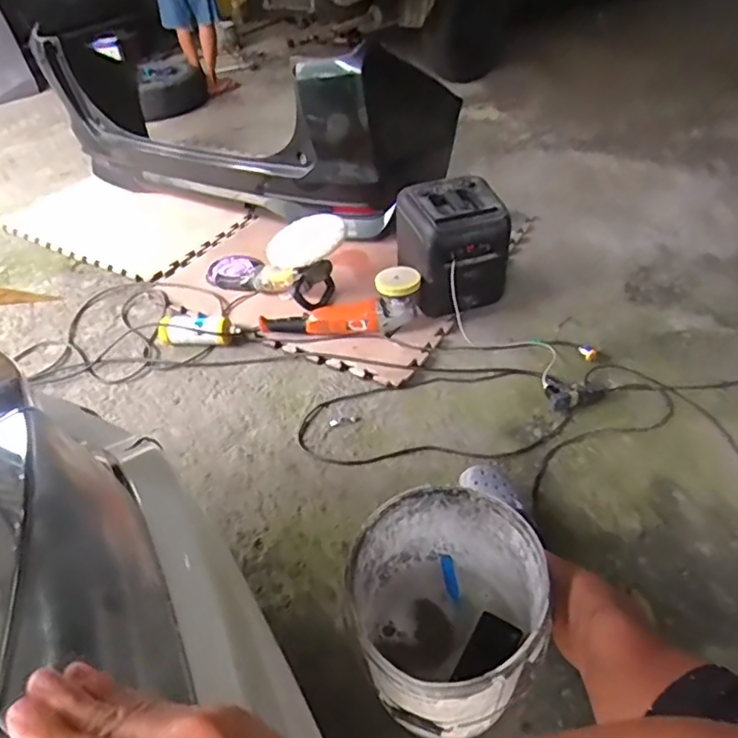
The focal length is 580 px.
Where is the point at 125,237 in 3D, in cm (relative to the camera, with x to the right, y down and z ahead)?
(-97.4, -52.5, 233.5)

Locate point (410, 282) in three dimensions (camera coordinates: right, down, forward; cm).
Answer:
(11.6, -24.4, 164.2)

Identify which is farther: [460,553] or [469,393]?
[469,393]

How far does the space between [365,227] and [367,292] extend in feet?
1.49

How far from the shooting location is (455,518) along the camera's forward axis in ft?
3.29

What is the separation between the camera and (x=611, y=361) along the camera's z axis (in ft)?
5.23

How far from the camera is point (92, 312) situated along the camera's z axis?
200.2cm

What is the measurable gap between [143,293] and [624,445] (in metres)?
1.60

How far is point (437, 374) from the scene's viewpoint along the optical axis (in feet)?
5.24

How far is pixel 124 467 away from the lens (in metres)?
0.64

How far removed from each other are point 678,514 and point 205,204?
211.1 cm

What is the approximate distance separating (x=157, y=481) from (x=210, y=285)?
1432 mm

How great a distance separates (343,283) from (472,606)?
117.0 cm

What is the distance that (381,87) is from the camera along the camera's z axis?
5.699ft

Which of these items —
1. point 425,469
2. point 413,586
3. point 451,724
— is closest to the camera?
point 451,724

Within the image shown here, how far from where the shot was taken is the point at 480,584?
103.1 cm

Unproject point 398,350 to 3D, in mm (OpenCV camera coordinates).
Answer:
(83, -53, 1647)

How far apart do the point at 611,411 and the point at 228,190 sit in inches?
66.26

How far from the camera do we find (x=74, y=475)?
1.738 ft

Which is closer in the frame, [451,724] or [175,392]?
[451,724]

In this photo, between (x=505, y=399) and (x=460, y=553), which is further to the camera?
(x=505, y=399)

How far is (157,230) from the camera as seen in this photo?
2.37 metres

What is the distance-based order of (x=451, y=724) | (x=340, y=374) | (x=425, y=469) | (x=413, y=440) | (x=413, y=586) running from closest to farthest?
(x=451, y=724) < (x=413, y=586) < (x=425, y=469) < (x=413, y=440) < (x=340, y=374)
